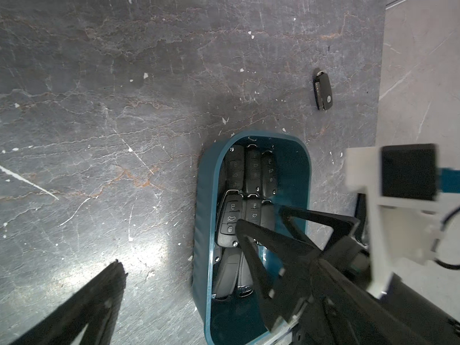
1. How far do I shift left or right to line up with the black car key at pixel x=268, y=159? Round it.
right: 3in
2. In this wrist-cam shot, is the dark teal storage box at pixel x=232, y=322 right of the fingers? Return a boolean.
true
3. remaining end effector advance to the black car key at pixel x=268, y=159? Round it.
about 8in
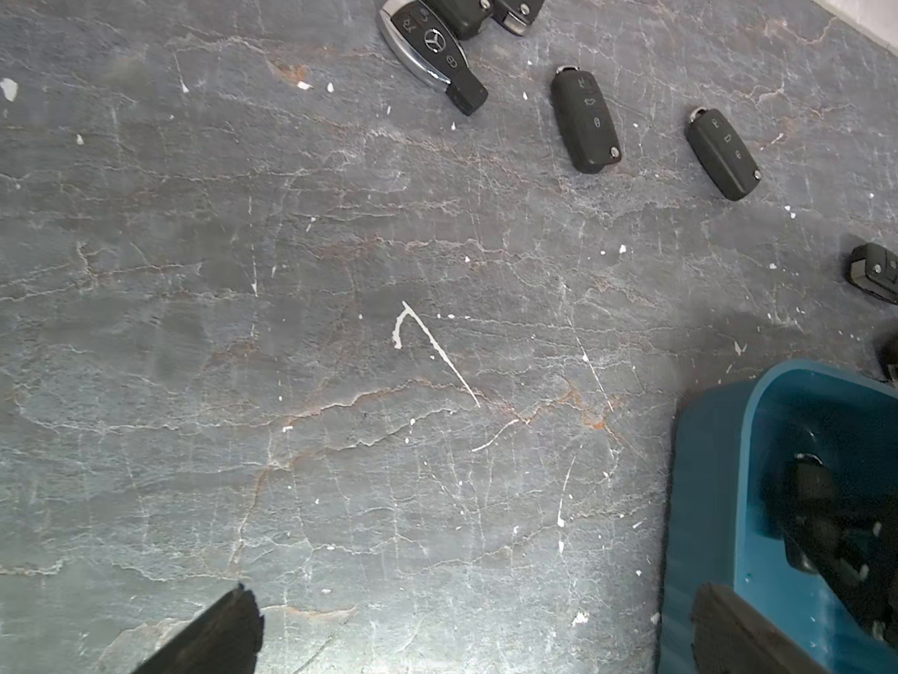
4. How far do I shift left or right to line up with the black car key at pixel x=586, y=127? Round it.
right: 3in
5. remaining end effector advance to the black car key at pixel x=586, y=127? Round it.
about 10in
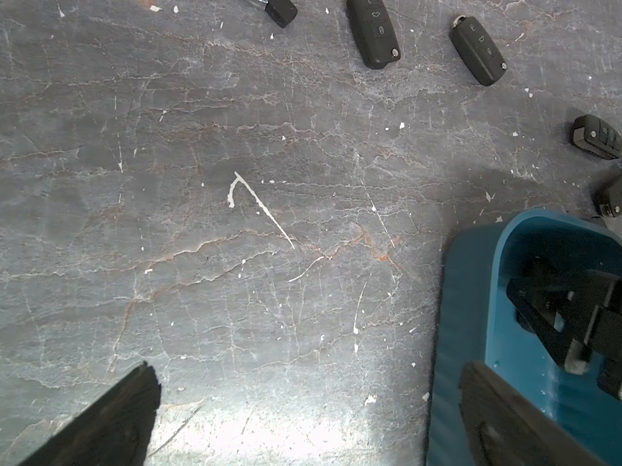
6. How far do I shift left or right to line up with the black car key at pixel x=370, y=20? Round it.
right: 2in
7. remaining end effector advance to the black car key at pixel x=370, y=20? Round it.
about 10in
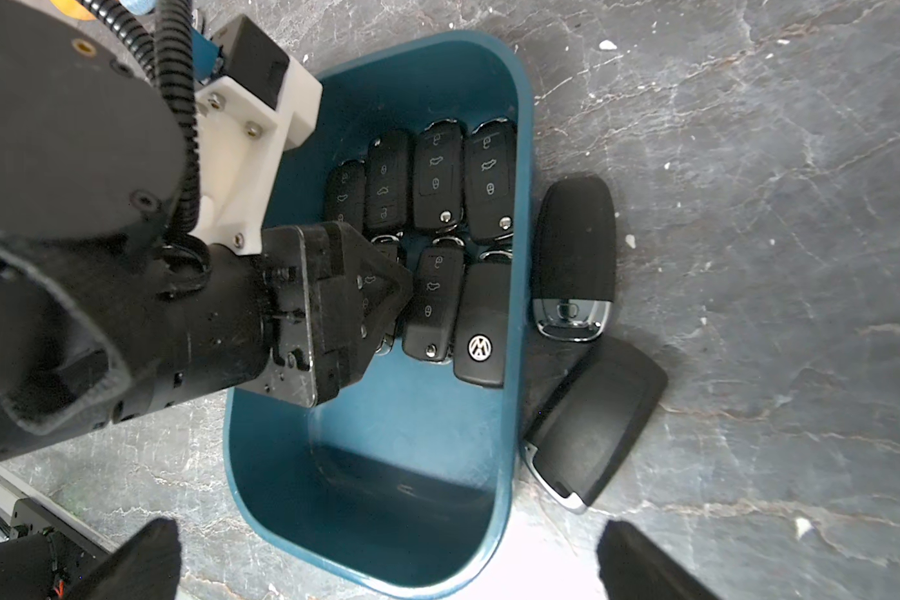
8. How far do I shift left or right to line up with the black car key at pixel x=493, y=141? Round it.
right: 2in
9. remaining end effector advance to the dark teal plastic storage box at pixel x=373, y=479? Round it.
about 5in
